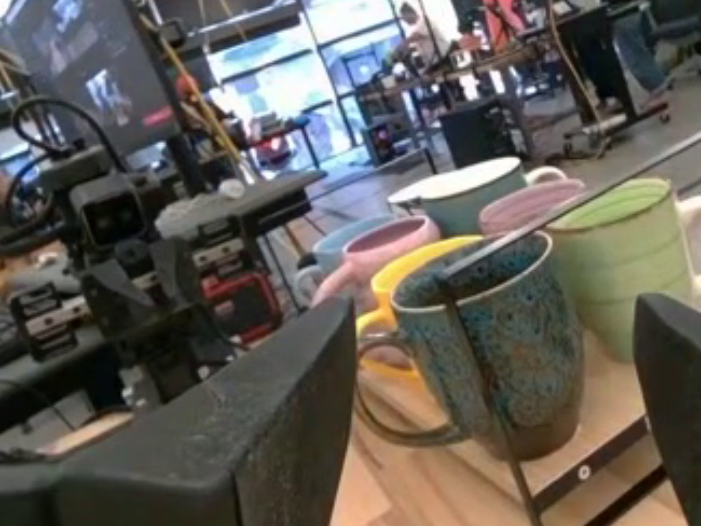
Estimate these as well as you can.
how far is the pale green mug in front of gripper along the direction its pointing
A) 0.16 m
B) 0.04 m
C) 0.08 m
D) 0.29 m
D) 0.29 m
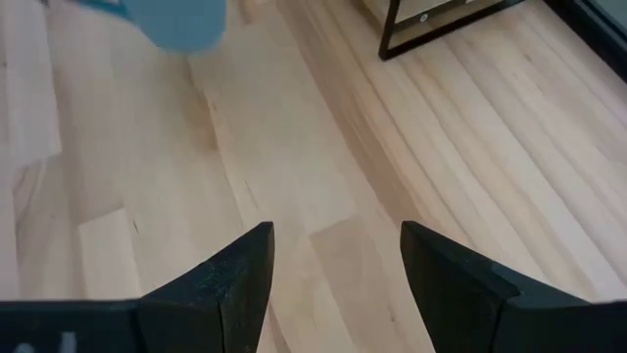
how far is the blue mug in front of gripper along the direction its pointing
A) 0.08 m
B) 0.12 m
B) 0.12 m
